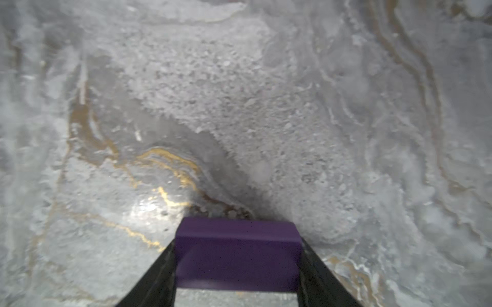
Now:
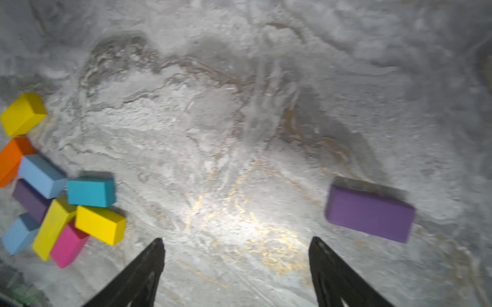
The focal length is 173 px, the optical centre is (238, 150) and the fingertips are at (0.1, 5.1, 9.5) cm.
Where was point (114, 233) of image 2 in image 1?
out of view
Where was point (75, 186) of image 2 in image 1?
out of view
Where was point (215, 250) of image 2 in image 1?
out of view
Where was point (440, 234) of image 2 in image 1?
[334, 257]
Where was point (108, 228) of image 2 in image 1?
out of view
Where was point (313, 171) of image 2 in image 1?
[151, 205]
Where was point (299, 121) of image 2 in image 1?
[103, 122]
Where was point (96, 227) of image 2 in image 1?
out of view
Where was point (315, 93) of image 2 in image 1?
[117, 66]
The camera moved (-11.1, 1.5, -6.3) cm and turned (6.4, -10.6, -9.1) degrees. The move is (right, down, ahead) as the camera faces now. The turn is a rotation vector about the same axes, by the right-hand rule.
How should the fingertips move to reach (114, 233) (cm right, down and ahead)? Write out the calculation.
In image 1: out of view, so can't triangulate
Estimated depth ≈ 20.7 cm
Right of the camera ≈ -14.9 cm
Down from the camera ≈ 9.4 cm
Offset = (right, down, depth) − fingertips = (-14.9, 9.4, 20.7) − (0.1, 5.1, 9.5) = (-15.0, 4.3, 11.2) cm
Between the fingers? no
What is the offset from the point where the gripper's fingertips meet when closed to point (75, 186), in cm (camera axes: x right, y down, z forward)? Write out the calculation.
In image 1: out of view, so can't triangulate
Estimated depth ≈ 21.2 cm
Right of the camera ≈ -20.1 cm
Down from the camera ≈ 4.2 cm
Offset = (right, down, depth) − fingertips = (-20.1, 4.2, 21.2) − (0.1, 5.1, 9.5) = (-20.2, -0.9, 11.7) cm
Between the fingers? no
